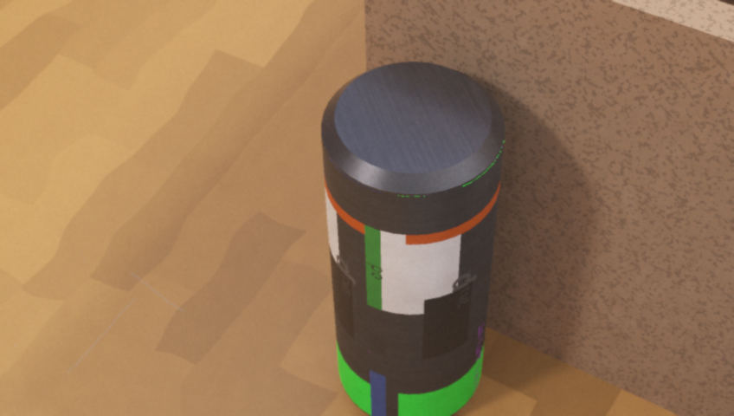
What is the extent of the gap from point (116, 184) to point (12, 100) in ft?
0.249

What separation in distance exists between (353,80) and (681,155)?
0.097 metres

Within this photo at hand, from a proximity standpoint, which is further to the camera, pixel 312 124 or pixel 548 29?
pixel 312 124

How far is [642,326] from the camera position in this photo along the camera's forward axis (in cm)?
39.4

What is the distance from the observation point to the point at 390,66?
34.4 centimetres

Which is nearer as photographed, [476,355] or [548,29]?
[548,29]

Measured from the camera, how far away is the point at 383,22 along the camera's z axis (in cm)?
35.8

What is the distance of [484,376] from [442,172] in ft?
0.447

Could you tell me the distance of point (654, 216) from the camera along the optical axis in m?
0.354

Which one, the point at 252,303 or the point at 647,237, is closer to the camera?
the point at 647,237

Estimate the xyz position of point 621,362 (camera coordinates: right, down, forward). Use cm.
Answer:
(9.1, 5.5, 41.4)

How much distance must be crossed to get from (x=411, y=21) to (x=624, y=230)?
94 mm

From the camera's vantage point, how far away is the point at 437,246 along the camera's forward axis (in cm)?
33.5

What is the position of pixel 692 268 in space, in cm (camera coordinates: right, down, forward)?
(10.1, 1.9, 36.0)

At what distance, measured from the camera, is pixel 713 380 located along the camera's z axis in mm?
393

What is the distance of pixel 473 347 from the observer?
392mm

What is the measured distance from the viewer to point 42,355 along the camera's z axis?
1.444 ft

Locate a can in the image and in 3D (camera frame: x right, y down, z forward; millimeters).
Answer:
[411,234], at (13, 8, 330)
